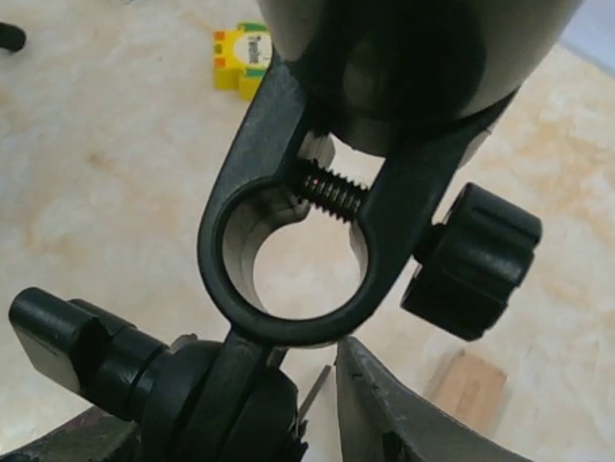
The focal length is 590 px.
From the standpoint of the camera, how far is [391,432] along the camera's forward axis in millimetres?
86

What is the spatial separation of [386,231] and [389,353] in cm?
19.7

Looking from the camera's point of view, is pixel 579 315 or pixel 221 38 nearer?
pixel 579 315

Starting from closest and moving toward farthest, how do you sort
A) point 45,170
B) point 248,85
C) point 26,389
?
point 26,389
point 45,170
point 248,85

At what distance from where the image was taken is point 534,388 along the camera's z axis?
0.282 meters

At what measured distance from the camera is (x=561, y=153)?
37.5cm

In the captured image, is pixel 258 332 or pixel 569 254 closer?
pixel 258 332

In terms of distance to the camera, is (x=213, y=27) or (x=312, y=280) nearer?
(x=312, y=280)

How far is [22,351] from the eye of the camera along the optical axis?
265 mm

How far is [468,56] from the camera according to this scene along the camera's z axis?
3.28 inches

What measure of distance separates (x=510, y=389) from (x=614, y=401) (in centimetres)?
5.2

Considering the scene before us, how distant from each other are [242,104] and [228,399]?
0.297 metres

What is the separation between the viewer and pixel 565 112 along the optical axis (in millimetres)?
396

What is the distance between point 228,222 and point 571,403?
242 mm

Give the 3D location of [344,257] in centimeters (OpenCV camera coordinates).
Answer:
(2.0, 1.5, 31.4)

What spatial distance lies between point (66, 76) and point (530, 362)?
320mm

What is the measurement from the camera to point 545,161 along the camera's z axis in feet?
1.211

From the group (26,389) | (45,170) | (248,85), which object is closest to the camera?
(26,389)

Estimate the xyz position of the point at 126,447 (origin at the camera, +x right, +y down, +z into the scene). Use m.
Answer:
(-0.025, 0.030, 0.078)

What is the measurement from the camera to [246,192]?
10.4cm

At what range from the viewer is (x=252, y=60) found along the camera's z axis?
0.367 metres

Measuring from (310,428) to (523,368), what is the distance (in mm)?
112

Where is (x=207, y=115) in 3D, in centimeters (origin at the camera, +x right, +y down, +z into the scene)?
(-6.2, -7.0, 36.2)
